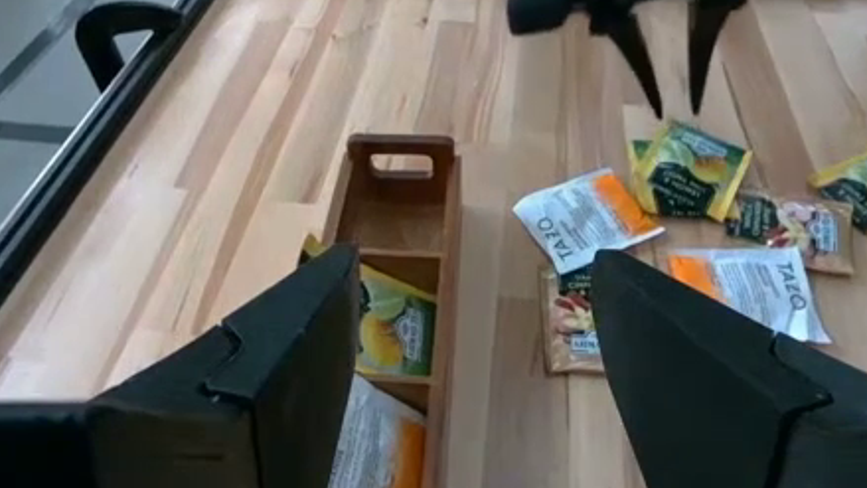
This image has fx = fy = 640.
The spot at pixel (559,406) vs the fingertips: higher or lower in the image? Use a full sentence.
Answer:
In the image, the spot at pixel (559,406) appears lower than the fingertips.
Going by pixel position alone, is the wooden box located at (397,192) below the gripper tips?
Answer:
Nope.
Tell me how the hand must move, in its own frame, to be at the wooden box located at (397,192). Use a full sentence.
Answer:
It's 3.4cm to the left, 11.2cm down and 31.7cm forward in the gripper's frame.
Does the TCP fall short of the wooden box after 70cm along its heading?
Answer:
Nope
